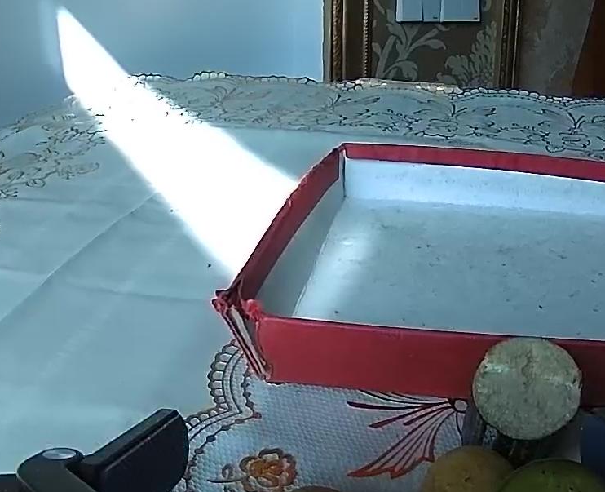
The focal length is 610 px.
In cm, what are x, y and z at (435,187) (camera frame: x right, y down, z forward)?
(7.9, -3.5, 35.9)

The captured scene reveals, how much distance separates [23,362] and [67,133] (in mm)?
348

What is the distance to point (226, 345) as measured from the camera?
0.242 m

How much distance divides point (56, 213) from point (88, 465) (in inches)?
11.83

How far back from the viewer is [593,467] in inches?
4.49

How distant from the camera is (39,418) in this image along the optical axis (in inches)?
7.98

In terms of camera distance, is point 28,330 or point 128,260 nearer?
point 28,330

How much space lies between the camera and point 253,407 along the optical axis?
209 mm

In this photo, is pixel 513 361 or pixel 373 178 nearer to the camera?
pixel 513 361

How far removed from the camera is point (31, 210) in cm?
37.8

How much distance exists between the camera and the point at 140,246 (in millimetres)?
325

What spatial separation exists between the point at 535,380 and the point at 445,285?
0.369 ft

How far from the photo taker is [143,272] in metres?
0.298

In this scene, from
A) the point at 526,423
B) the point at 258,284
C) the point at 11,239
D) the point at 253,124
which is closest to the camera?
the point at 526,423

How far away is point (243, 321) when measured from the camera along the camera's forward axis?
0.203 meters

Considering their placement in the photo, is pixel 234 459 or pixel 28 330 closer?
pixel 234 459

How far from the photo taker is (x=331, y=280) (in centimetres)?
28.6

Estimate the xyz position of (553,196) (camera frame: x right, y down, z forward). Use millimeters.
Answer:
(149, -31, 344)

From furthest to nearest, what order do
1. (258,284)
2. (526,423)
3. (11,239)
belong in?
(11,239) > (258,284) > (526,423)

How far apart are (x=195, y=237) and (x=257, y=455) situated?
0.166m

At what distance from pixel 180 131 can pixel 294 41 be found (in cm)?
46.3

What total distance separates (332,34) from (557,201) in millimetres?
617

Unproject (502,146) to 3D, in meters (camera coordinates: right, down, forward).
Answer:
(0.160, -0.082, 0.472)
